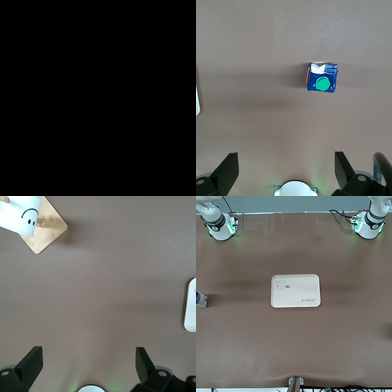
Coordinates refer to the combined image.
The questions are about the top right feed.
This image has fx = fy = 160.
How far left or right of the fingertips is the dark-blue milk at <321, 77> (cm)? Should be 7.0cm right.
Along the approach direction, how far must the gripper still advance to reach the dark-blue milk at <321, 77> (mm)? That'd be 227mm.
